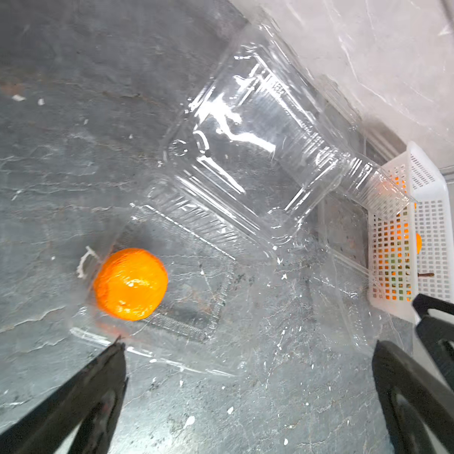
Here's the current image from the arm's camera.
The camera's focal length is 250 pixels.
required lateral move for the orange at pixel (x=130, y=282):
left
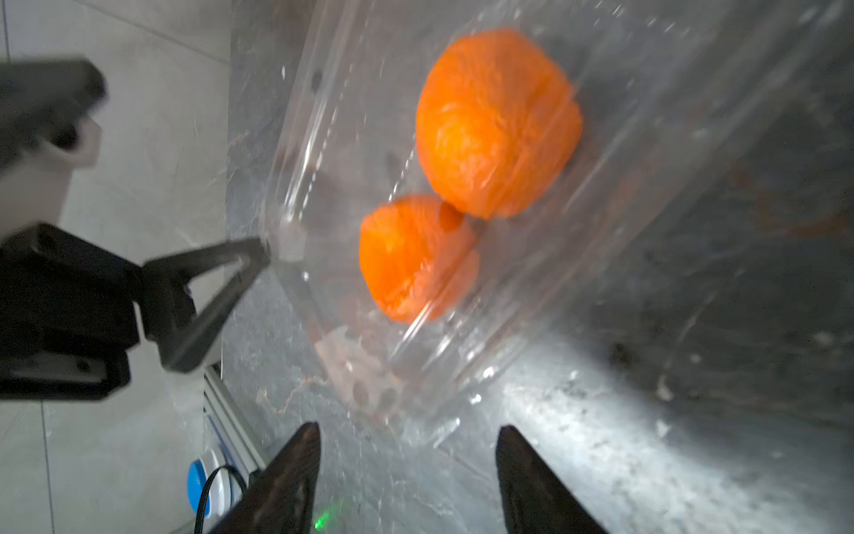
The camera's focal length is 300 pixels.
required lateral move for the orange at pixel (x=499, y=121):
right
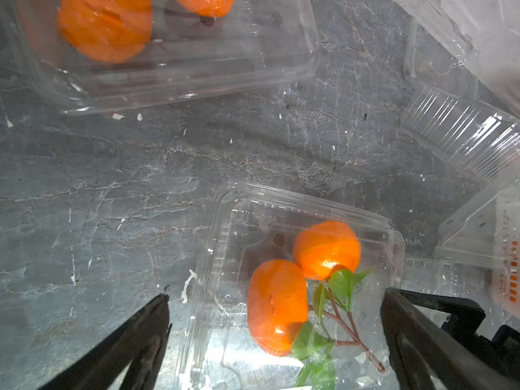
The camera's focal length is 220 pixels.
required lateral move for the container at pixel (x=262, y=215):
left
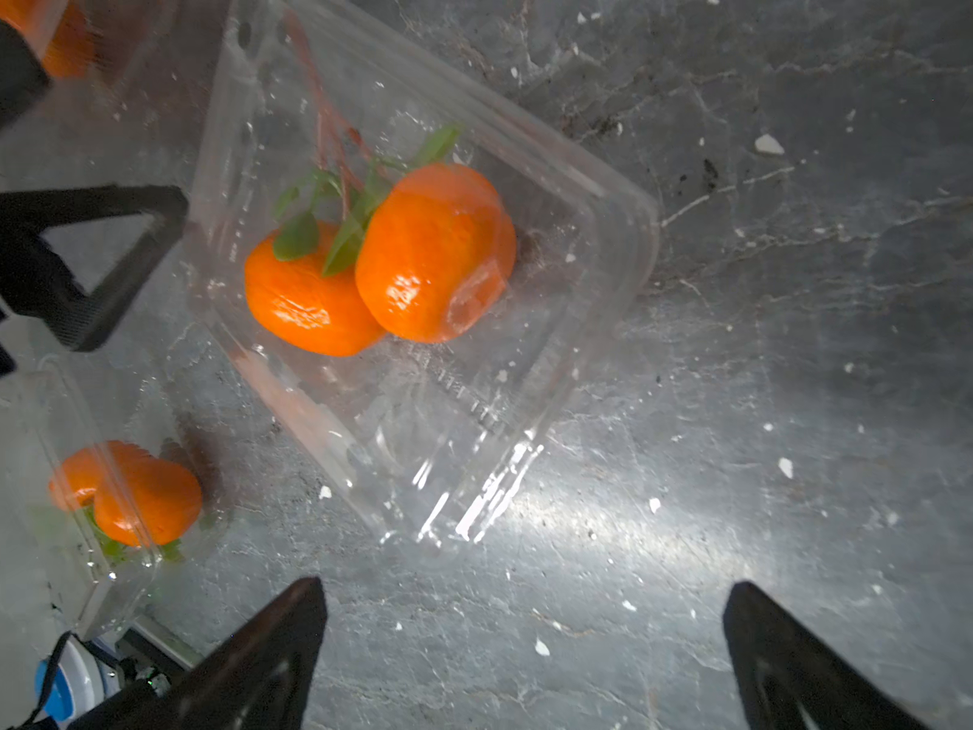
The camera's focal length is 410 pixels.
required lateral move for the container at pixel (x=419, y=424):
left
